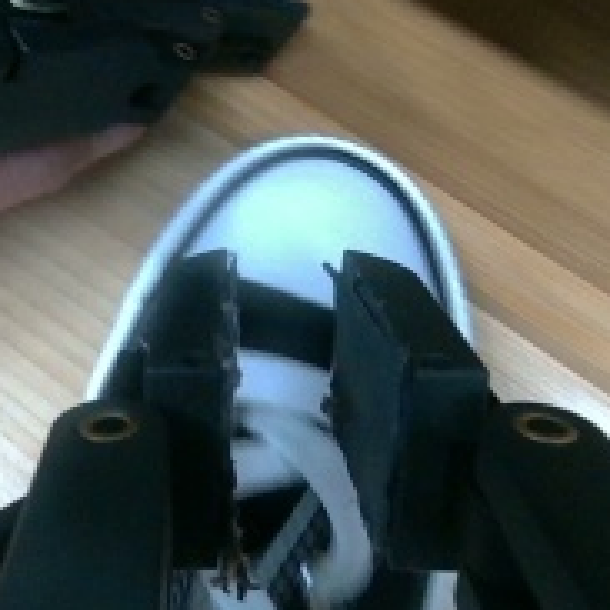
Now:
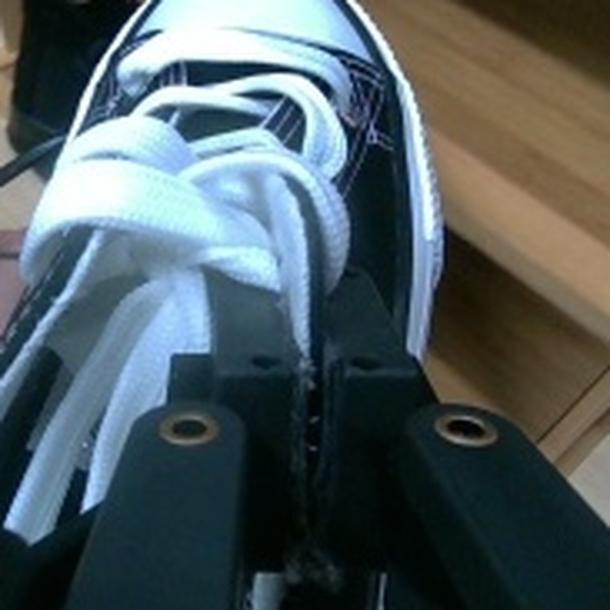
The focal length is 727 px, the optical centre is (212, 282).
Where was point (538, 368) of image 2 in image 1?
out of view
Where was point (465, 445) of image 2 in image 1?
on the gripper
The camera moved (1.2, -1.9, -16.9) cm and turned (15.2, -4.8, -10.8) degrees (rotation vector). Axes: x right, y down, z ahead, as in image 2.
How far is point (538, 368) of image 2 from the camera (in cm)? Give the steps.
Match in image 1: out of view, so can't triangulate
Depth ≈ 38.5 cm
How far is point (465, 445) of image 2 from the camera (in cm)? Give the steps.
Match in image 1: it moves with the camera, so can't triangulate
Depth ≈ 7.0 cm
